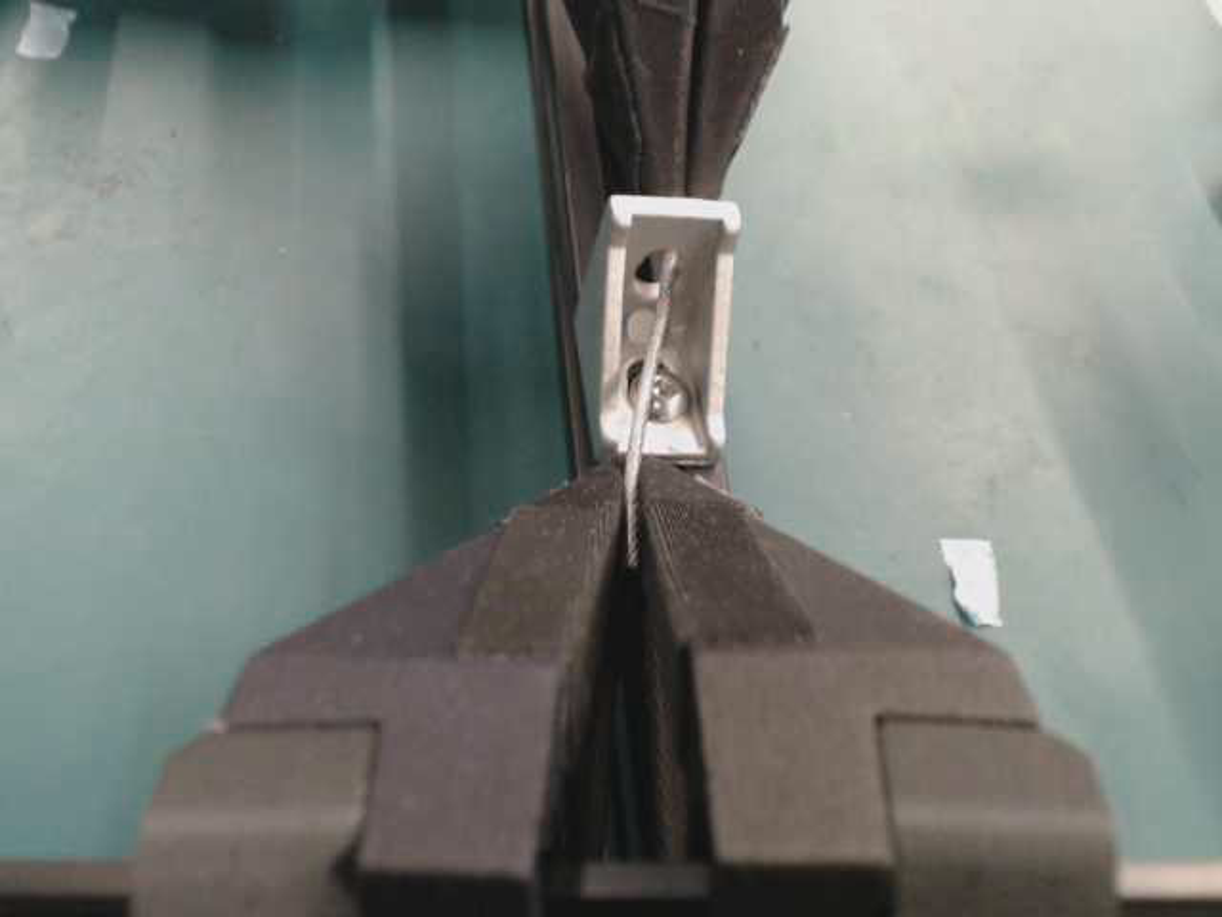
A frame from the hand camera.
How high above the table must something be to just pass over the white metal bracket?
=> Approx. 6.4 centimetres.
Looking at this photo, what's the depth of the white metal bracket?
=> Approx. 17.3 centimetres.
